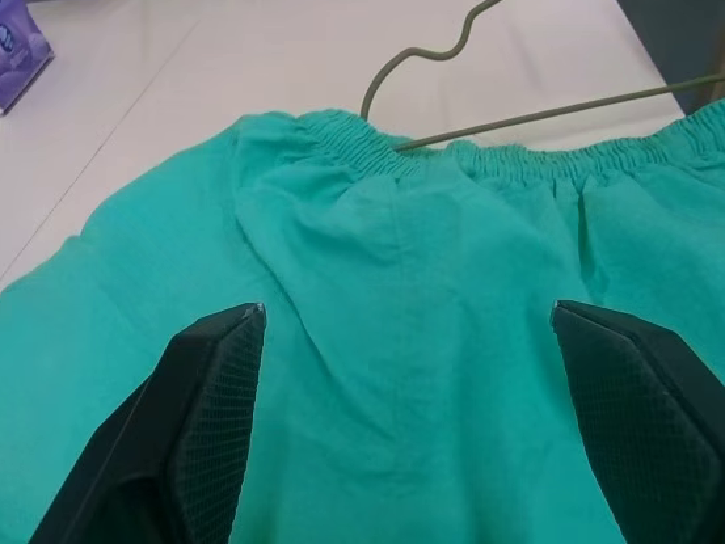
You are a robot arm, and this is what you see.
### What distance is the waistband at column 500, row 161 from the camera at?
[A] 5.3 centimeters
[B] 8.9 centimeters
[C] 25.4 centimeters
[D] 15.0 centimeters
[C]

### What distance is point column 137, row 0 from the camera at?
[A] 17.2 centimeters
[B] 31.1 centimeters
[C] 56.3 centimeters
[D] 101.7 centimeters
[C]

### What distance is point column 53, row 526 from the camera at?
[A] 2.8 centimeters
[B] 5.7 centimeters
[B]

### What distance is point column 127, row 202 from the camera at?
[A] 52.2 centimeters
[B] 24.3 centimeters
[B]

